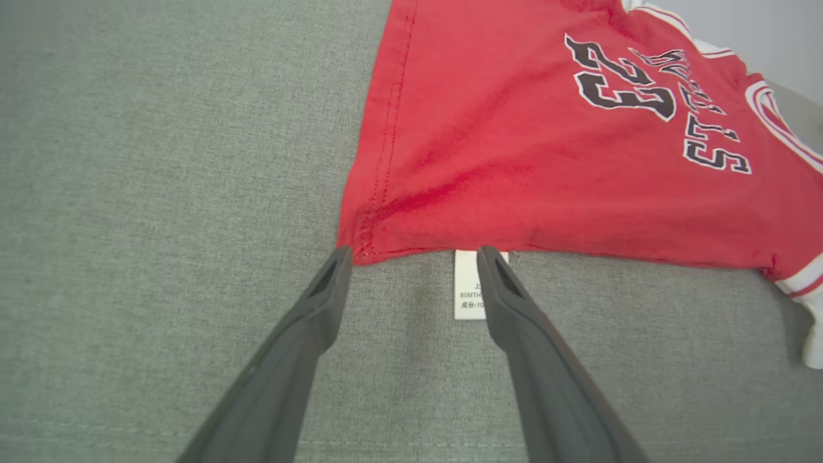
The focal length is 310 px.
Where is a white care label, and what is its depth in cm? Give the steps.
Location: (470, 310)
Opposite edges: (470, 251), (470, 319)
Size in pixels = 319 − 251 = 68 px
Real size ≈ 3.0 cm
Distance = focal length × real size / size in pixels = 310 × 3.0 / 68 = 13.7 cm
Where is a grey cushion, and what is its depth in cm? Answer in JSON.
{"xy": [181, 103], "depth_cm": 14.7}
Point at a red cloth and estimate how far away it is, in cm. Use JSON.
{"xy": [532, 152], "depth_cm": 17.3}
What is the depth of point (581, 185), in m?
0.172
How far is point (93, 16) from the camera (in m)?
0.166
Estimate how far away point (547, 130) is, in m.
0.185
